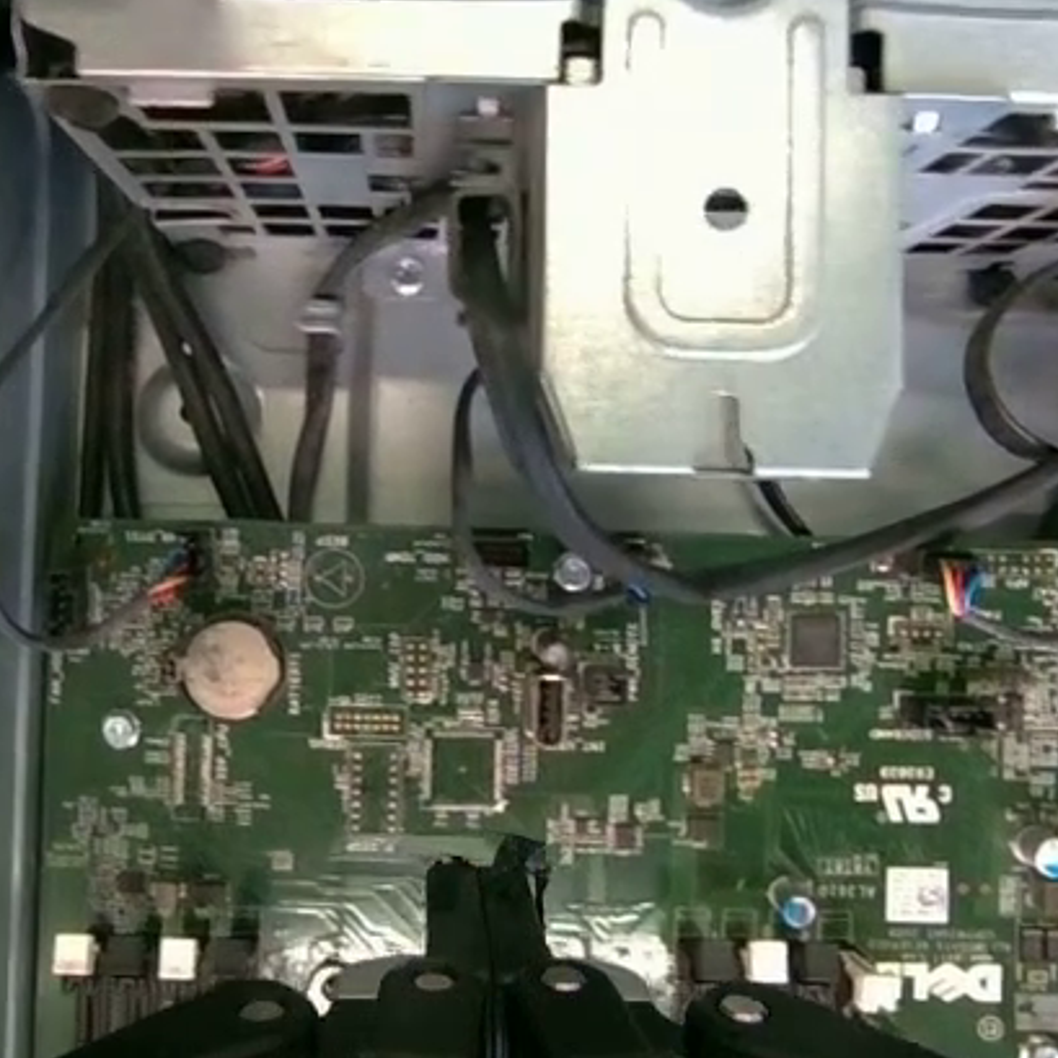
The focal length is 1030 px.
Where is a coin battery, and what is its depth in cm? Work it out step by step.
Pixel: (234, 666)
Edges: (194, 704), (271, 627)
Apparent span = √((271 − 194)² + (704 − 627)²) = 109 px
True span ≈ 2.2 cm
Distance = focal length × true span ÷ apparent span = 1030 × 2.2 ÷ 109 = 20.8 cm
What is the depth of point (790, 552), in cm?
21.2
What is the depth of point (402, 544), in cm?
21.9
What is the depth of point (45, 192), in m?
0.21
